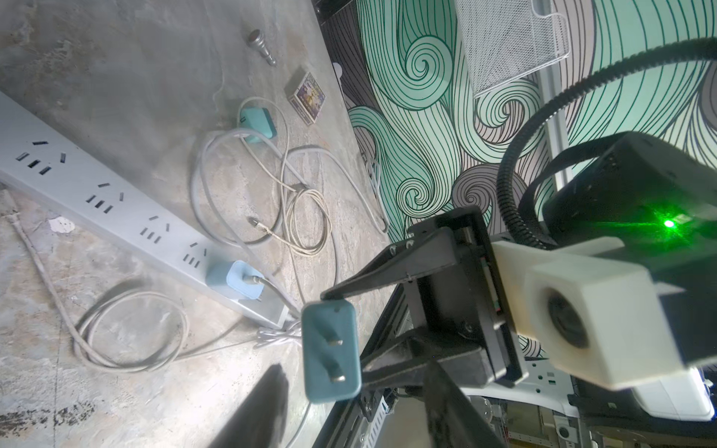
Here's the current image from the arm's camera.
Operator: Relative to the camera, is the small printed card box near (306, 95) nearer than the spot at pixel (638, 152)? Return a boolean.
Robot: False
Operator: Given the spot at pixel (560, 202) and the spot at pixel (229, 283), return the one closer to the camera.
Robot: spot at pixel (560, 202)
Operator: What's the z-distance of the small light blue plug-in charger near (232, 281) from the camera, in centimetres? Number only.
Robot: 26
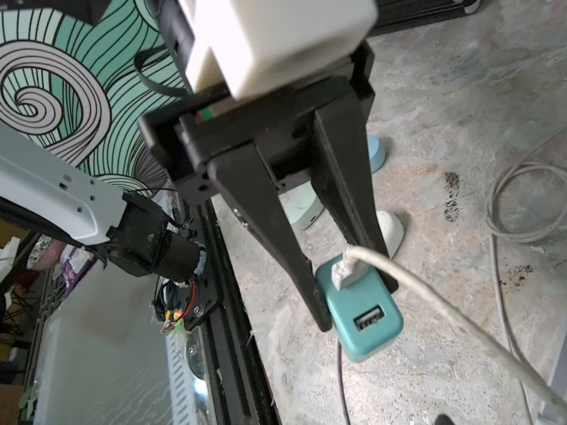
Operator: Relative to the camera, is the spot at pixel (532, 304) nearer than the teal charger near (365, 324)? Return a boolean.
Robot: False
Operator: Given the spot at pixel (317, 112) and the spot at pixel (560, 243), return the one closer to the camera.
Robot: spot at pixel (317, 112)
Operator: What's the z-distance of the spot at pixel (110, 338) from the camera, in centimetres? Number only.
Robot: 64
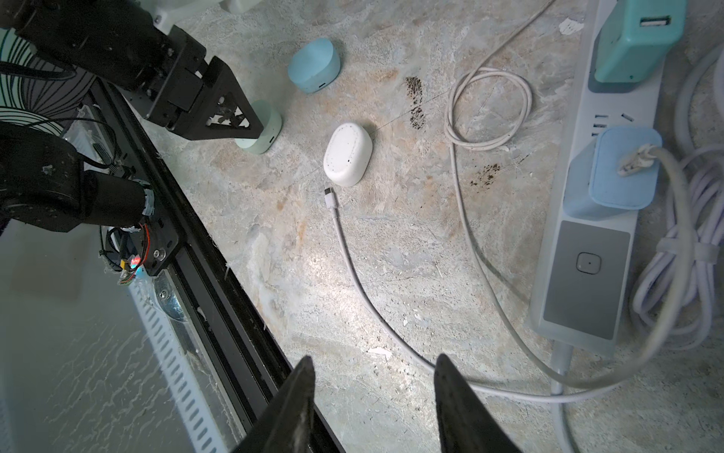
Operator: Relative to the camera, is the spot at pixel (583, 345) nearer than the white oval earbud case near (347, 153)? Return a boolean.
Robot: True
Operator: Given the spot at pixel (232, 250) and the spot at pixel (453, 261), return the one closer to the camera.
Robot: spot at pixel (453, 261)
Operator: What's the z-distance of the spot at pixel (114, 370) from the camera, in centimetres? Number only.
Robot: 34
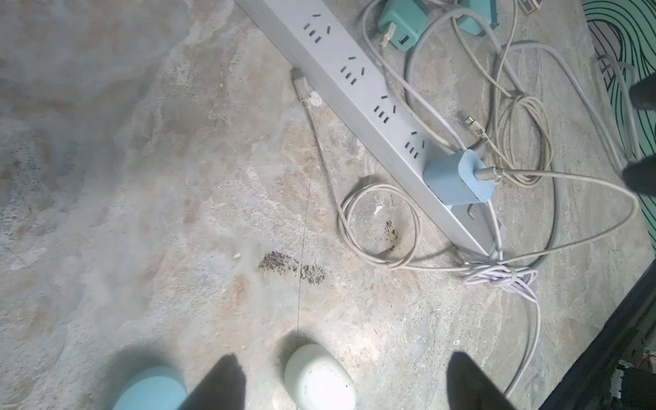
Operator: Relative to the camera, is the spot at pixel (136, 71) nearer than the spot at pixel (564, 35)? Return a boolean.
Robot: True
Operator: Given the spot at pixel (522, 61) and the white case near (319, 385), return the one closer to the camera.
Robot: white case near (319, 385)
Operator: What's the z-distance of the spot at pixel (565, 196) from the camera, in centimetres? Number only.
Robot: 43
